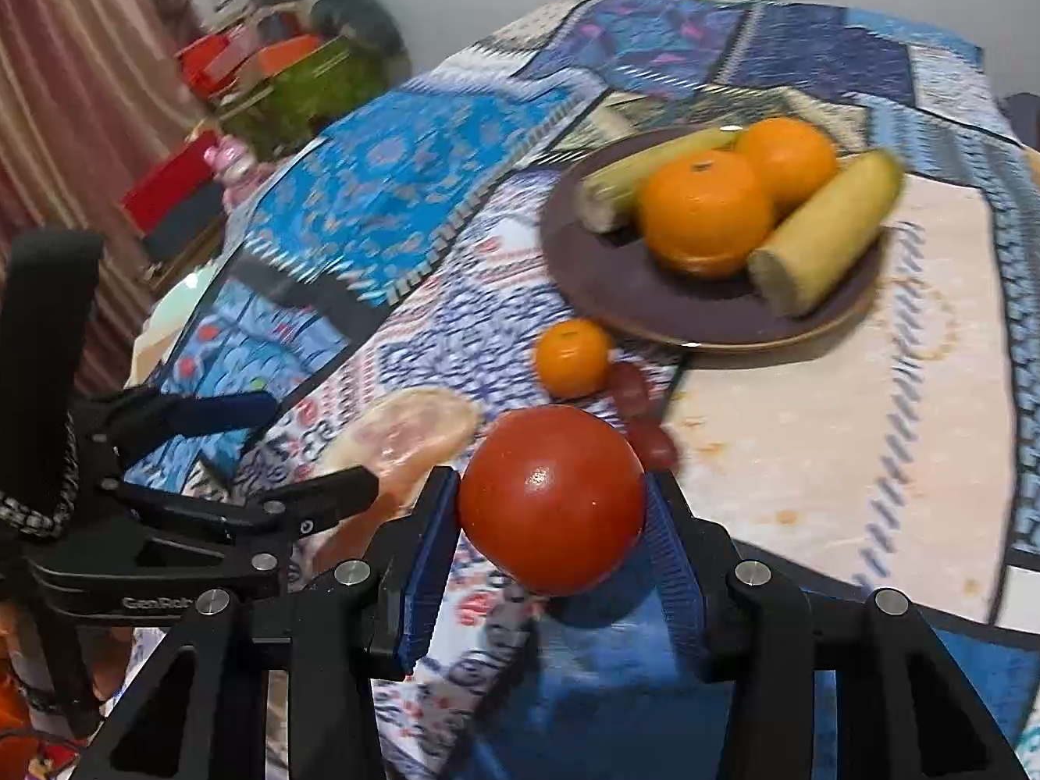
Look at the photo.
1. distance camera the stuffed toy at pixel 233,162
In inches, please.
Roughly 29.6 in
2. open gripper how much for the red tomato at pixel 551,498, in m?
Roughly 0.045 m
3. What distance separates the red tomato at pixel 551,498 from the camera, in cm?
Roughly 10.5 cm
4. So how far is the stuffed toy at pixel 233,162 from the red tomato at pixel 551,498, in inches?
Roughly 39.2 in
